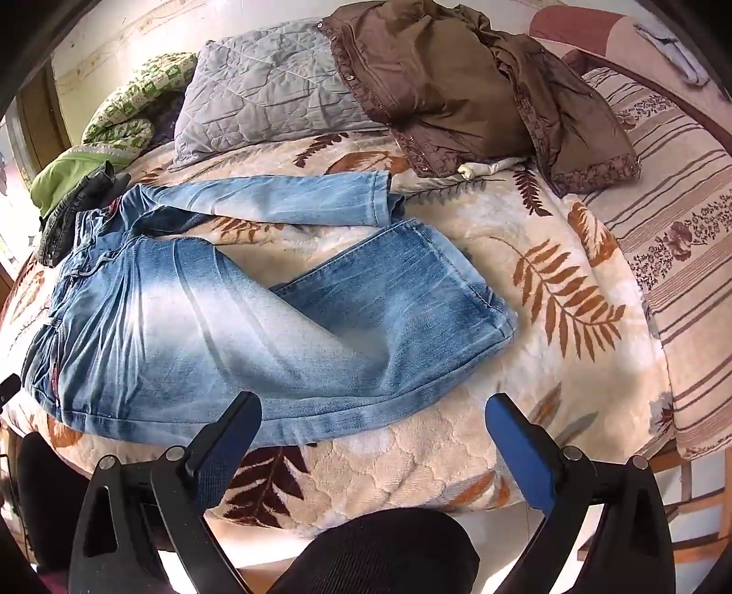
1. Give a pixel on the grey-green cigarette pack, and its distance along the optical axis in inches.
I don't see the grey-green cigarette pack anywhere in the frame.
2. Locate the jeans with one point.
(192, 329)
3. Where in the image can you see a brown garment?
(458, 91)
